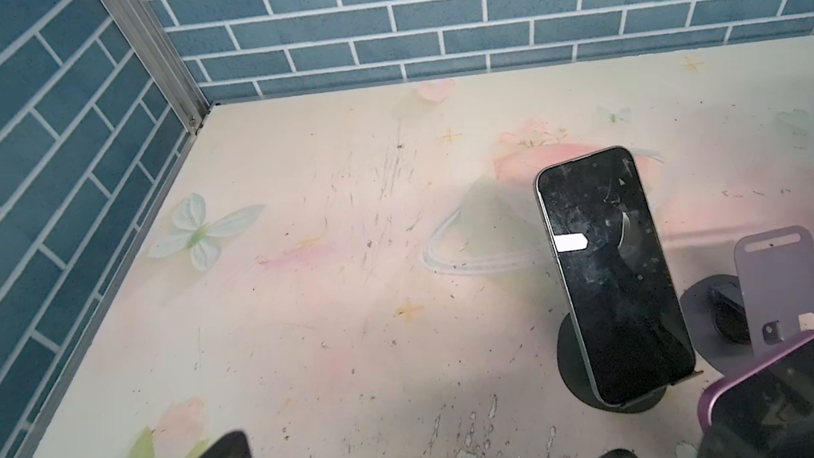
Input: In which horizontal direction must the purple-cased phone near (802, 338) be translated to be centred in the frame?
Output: left
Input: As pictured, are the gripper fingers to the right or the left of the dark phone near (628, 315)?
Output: left
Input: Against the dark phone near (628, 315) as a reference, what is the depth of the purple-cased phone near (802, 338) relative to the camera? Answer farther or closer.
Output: closer
